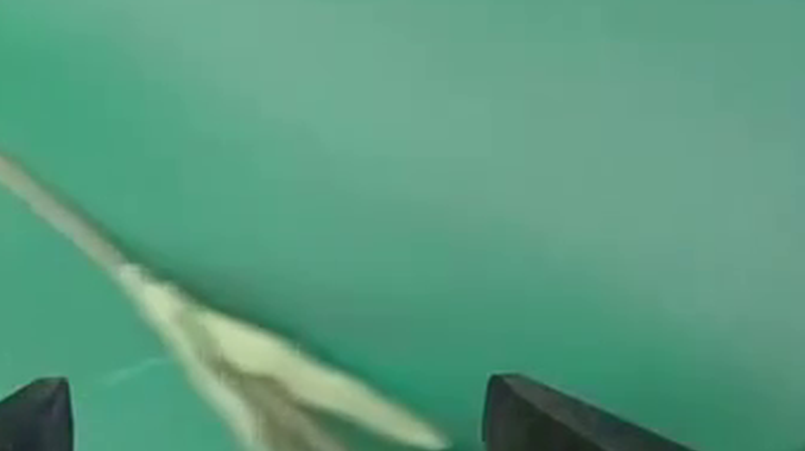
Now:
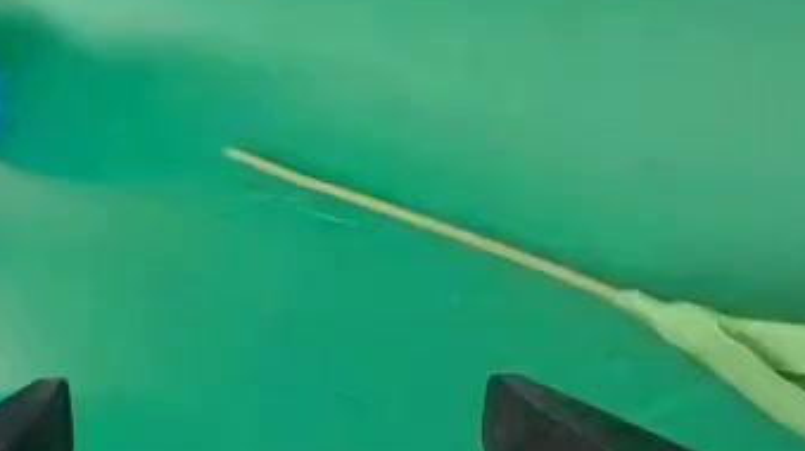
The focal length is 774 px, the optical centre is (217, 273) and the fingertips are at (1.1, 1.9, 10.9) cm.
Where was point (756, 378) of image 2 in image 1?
[196, 357]
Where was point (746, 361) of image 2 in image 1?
[193, 342]
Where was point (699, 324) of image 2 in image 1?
[171, 305]
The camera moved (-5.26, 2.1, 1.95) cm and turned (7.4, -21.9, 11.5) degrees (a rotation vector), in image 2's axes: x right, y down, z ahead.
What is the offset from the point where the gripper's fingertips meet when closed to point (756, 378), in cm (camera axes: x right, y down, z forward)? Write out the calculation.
In image 1: (196, 357)
Lens distortion: small
Without the rotation = (196, 357) rotated by (-7.4, 21.9, -11.5) degrees = (536, 441)
Shift in x = 536 − 756 = -220 px
Pixels from centre = 536 − 217 = 319 px
Depth = (focal length × move right − pixels from centre × move ahead) / shift = (774 × (-5.26) − 319 × 1.95) / (-220) = (-4071.24 − 622.05) / (-220) = -4693.29 / (-220) = 21.3 cm
Right of the camera ≈ 15.0 cm
Down from the camera ≈ 2.9 cm
From the fingertips = (right, down, depth) − fingertips = (15.0, 2.9, 21.3) − (1.1, 1.9, 10.9) = (13.9, 1.0, 10.4) cm
Between the fingers? no
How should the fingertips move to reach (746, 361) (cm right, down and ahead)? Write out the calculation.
In image 1: (193, 342)
Lens distortion: small
Without the rotation = (193, 342) rotated by (-7.4, 21.9, -11.5) degrees = (529, 425)
Shift in x = 529 − 746 = -217 px
Pixels from centre = 529 − 217 = 312 px
Depth = (focal length × move right − pixels from centre × move ahead) / shift = (774 × (-5.26) − 312 × 1.95) / (-217) = (-4071.24 − 608.4) / (-217) = -4679.64 / (-217) = 21.6 cm
Right of the camera = (x − centre x) × depth / focal length = (746 − 217) × 21.6 / 774 = 14.8 cm
Down from the camera = (y − centre y) × depth / focal length = (361 − 273) × 21.6 / 774 = 2.5 cm
From the fingertips = (right, down, depth) − fingertips = (14.8, 2.5, 21.6) − (1.1, 1.9, 10.9) = (13.7, 0.6, 10.7) cm
Between the fingers? no
